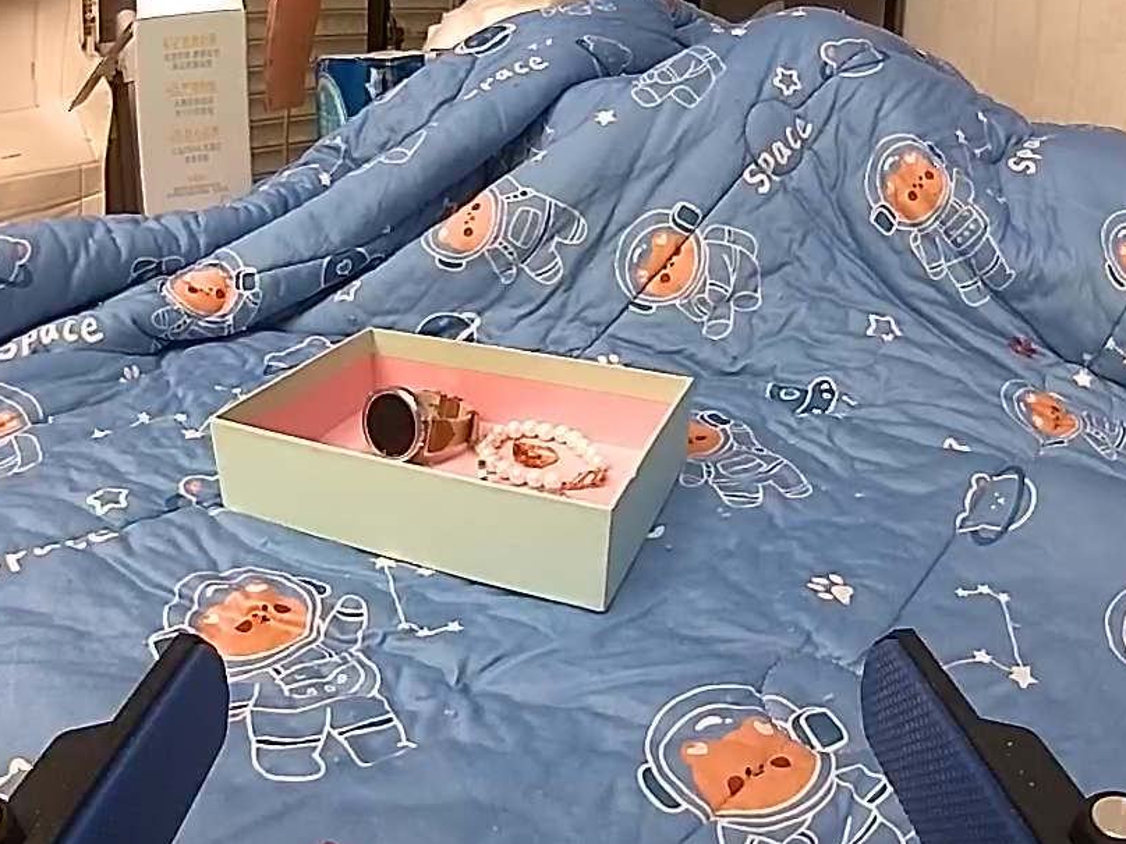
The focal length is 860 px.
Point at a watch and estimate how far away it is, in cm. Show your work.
Pixel: (406, 421)
Opposite edges: (363, 424), (473, 424)
Span in the image = 473 - 363 = 110 px
True span ≈ 5.9 cm
Depth = focal length * true span / span in the image = 860 * 5.9 / 110 = 46.1 cm
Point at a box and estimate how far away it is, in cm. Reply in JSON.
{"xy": [190, 36], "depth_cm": 73.2}
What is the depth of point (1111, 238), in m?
0.516
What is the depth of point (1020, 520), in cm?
38.6
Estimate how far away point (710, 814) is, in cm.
24.8
